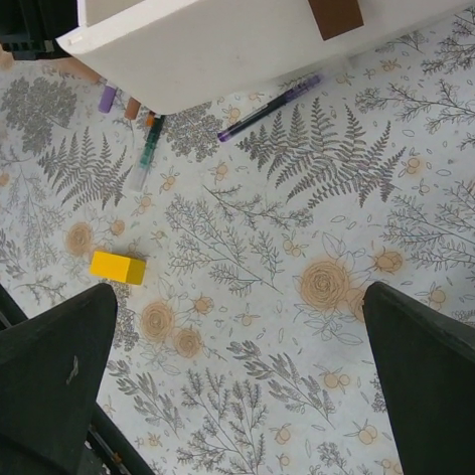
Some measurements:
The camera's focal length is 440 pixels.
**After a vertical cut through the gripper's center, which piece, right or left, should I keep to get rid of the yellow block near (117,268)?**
right

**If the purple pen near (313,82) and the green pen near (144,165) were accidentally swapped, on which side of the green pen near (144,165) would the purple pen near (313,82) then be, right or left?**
left

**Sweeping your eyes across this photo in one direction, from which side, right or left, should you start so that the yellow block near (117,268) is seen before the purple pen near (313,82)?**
left

